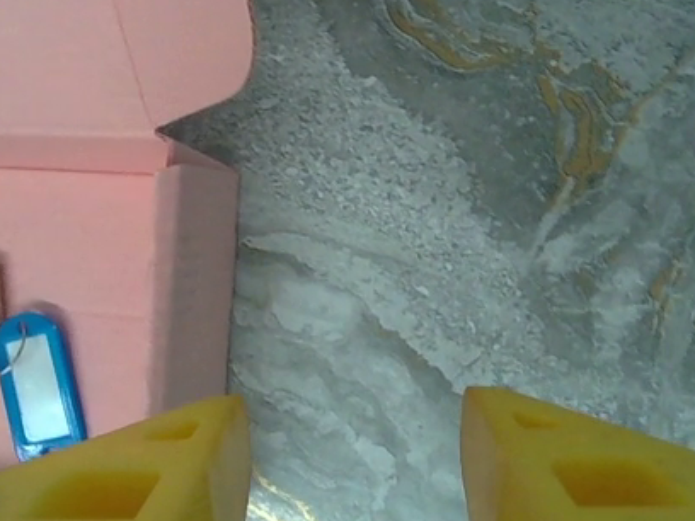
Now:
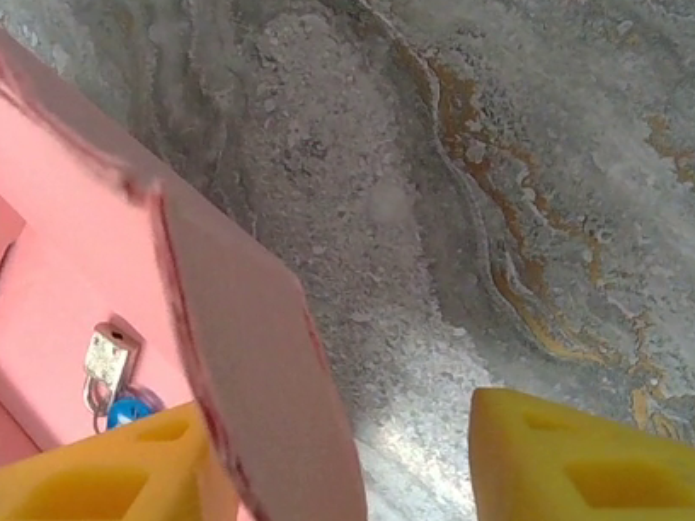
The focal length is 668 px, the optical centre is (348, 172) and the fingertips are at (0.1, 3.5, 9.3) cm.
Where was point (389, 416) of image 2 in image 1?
[316, 194]
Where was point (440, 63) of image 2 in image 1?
out of view
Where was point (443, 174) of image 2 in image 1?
out of view
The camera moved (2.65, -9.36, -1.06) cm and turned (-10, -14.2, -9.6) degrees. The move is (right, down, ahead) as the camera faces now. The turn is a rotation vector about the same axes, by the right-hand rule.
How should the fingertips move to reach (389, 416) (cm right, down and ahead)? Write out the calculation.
In image 1: (316, 194)
Lens distortion: small
Corrected for the turn = (316, 194) rotated by (10, 14.2, 9.6) degrees = (490, 84)
Disparity in y = 84 - 416 = -332 px
Pixels from centre = 84 - 172 = -88 px
Depth = (focal length * move down - pixels from centre * move ahead) / disparity = (668 * (-9.36) - (-88) * (-1.06)) / (-332) = (-6252.48 - 93.28) / (-332) = -6345.76 / (-332) = 19.1 cm
Right of the camera = (x - centre x) * depth / focal length = (389 - 348) * 19.1 / 668 = 1.2 cm
Down from the camera = (y - centre y) * depth / focal length = (416 - 172) * 19.1 / 668 = 7.0 cm
Offset = (right, down, depth) - fingertips = (1.2, 7.0, 19.1) - (0.1, 3.5, 9.3) = (1.1, 3.5, 9.8) cm
Between the fingers? no
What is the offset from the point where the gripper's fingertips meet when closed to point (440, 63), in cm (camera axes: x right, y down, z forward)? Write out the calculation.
In image 1: out of view, so can't triangulate
Depth by eye: about 17.7 cm
Right of the camera = (x - centre x) * depth / focal length = (440 - 348) * 17.7 / 668 = 2.4 cm
Down from the camera = (y - centre y) * depth / focal length = (63 - 172) * 17.7 / 668 = -2.9 cm
Offset = (right, down, depth) - fingertips = (2.4, -2.9, 17.7) - (0.1, 3.5, 9.3) = (2.3, -6.4, 8.4) cm
Between the fingers? no
